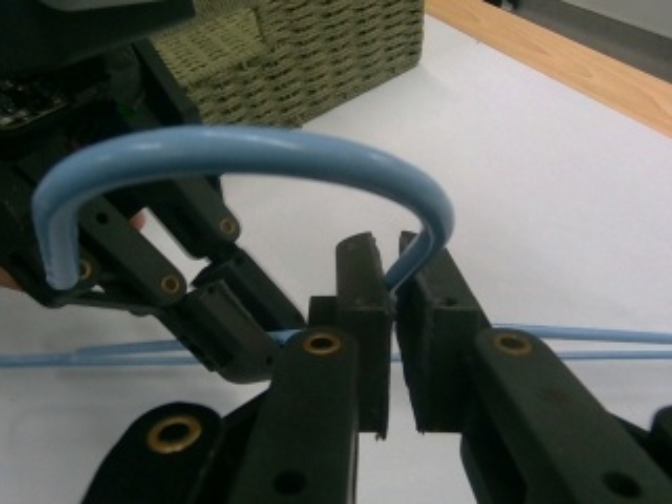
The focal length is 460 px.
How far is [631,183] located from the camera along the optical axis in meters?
0.309

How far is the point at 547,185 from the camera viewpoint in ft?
1.033

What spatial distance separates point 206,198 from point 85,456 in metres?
0.169

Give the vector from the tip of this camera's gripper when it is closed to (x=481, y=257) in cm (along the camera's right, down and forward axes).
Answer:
(8.1, -0.3, 17.2)

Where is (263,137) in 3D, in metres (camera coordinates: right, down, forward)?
(-0.007, -0.012, 0.047)

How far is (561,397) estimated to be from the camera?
57mm

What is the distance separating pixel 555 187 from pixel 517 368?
28.6cm

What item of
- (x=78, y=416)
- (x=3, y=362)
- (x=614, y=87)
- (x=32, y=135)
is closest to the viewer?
(x=32, y=135)

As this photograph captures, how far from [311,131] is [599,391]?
266 millimetres

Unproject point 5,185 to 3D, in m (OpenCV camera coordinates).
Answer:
(-0.079, -0.016, 0.110)

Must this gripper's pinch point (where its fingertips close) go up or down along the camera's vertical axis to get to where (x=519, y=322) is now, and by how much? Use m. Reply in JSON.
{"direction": "down", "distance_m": 0.033}

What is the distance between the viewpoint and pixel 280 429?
0.175 feet

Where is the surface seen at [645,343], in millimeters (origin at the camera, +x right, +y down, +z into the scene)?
(167, 49, 242)

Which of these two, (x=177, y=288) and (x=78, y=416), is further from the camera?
(x=78, y=416)

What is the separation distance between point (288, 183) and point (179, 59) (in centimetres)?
20.6

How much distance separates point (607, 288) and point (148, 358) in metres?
0.269

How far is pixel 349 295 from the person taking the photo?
83 millimetres

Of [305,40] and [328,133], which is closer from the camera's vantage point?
[305,40]

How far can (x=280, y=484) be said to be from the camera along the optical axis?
4.7cm

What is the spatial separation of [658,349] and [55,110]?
28.8 cm

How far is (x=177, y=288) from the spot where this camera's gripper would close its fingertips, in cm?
5.6

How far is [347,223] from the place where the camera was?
12.13 inches

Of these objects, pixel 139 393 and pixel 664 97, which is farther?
pixel 664 97

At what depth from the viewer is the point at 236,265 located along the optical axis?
0.478ft

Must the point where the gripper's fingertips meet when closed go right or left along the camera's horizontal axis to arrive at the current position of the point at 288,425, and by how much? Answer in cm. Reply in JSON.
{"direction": "left", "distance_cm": 1.6}

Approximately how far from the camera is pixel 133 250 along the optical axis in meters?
0.123

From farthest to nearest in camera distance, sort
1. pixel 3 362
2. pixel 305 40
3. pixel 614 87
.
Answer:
pixel 614 87 → pixel 305 40 → pixel 3 362
